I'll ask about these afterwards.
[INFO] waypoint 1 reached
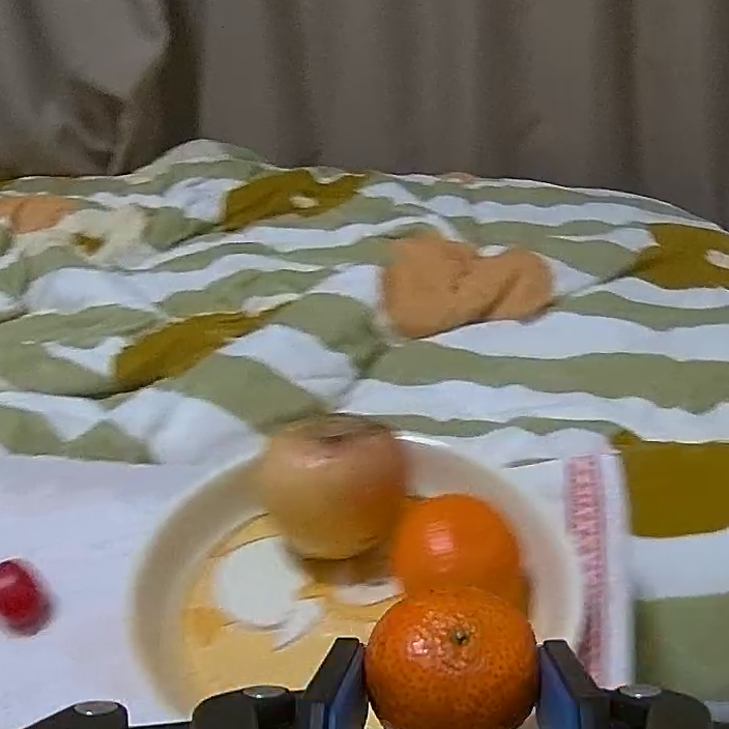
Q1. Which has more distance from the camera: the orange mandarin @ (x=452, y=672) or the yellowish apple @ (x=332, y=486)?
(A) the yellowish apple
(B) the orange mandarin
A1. (A)

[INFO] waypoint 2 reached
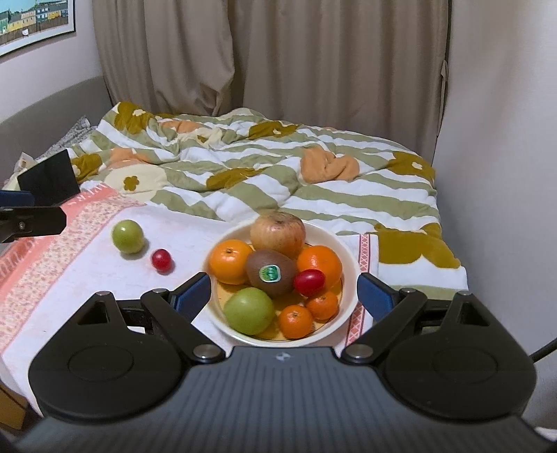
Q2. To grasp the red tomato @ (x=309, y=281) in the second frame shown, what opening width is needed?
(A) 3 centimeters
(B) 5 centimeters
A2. (A)

